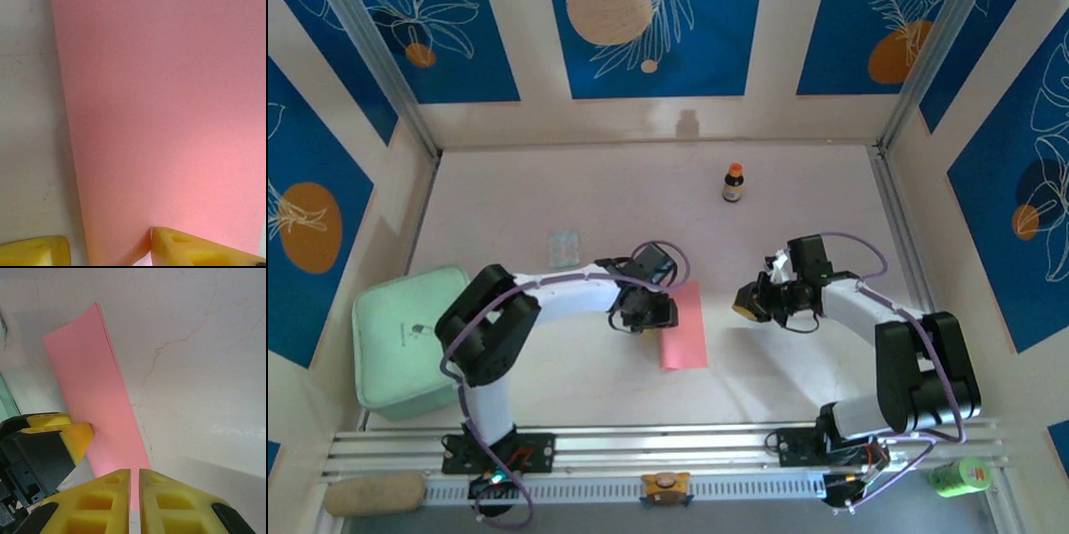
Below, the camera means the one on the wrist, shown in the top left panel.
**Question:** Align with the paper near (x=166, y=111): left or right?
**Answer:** Right for the paper near (x=166, y=111).

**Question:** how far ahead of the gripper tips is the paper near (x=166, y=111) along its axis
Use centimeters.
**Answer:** The paper near (x=166, y=111): 1.3 cm.

